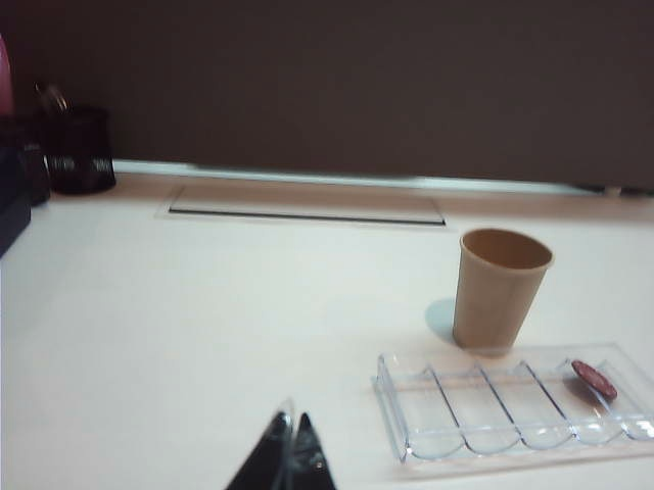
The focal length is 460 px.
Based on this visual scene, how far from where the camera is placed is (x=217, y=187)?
0.688m

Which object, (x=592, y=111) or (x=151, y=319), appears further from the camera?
(x=592, y=111)

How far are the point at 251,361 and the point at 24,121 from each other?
44.9cm

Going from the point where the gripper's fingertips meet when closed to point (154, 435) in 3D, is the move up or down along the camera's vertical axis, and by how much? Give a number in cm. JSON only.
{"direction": "down", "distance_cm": 8.6}

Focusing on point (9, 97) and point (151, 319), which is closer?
point (151, 319)

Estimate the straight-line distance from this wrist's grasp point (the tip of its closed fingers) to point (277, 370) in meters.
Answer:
0.281

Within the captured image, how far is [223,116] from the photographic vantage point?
0.661 meters

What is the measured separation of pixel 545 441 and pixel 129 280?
1.276 feet

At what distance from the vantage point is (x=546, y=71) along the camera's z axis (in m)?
0.656

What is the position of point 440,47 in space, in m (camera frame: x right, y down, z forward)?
(0.142, -0.269, 0.631)

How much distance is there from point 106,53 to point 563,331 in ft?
2.087

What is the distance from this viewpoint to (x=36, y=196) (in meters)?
0.577

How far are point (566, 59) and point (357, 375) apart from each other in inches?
21.70

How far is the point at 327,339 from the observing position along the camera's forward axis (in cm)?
40.3

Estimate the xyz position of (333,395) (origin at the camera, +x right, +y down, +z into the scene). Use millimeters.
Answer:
(-2, 112, 347)

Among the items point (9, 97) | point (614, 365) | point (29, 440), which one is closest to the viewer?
point (29, 440)

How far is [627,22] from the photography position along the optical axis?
2.065ft

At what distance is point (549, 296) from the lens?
0.494 meters

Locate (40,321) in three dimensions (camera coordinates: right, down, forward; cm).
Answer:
(-25.1, 6.4, 39.7)

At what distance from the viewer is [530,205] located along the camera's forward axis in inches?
28.23

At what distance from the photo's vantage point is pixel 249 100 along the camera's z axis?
0.651 metres

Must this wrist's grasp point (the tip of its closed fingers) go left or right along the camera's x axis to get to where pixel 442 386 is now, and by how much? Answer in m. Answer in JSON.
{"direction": "right", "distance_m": 0.093}

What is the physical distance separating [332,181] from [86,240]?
0.368m

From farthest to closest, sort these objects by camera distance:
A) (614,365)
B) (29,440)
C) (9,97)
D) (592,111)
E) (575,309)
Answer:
(592,111), (9,97), (575,309), (614,365), (29,440)

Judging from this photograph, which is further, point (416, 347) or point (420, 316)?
point (420, 316)

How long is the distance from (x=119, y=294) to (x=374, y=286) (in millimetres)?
249

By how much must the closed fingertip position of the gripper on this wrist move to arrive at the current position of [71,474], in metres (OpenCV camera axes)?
(-0.149, 0.098, 0.182)
